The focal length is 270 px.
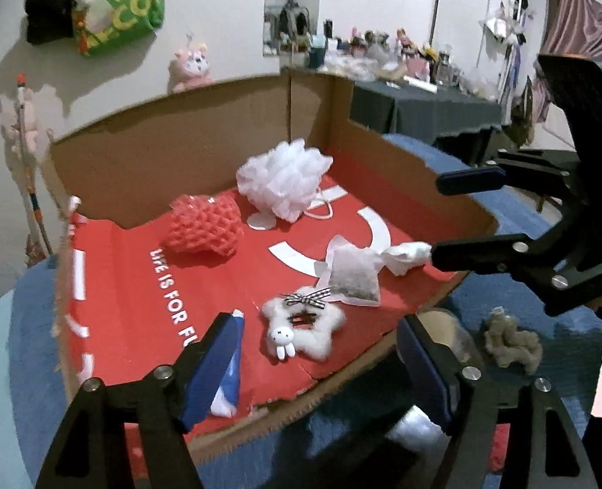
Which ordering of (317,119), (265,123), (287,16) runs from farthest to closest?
(287,16) → (317,119) → (265,123)

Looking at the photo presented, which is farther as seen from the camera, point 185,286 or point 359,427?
point 185,286

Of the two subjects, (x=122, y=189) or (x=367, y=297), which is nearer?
(x=367, y=297)

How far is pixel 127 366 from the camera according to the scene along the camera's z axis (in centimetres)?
15.5

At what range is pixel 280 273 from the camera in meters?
0.242

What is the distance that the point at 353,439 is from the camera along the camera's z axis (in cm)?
14.5

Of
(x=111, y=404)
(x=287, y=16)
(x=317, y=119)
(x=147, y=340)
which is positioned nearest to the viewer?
(x=111, y=404)

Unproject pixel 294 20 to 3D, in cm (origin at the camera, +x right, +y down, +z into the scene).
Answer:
(-14.6, -318.8, 286.1)

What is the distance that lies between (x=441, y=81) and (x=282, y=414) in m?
1.528

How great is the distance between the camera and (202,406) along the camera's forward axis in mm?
70

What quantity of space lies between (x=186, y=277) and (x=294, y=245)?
110 millimetres

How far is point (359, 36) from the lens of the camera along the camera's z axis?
1.145 m

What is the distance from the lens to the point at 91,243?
0.702 ft

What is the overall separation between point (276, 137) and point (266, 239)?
14.1 centimetres

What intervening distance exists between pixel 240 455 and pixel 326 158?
0.284 meters

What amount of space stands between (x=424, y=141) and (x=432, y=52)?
0.935 m

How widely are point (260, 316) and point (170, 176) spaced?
0.190 metres

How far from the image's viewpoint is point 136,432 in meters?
0.118

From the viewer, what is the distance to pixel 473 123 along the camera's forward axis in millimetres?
1089

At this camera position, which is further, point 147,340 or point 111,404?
point 147,340

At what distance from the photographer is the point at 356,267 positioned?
0.232m

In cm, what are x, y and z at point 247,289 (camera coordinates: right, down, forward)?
(-4.6, 3.9, 22.8)

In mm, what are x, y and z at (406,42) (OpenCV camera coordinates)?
(632, -1258, 1232)
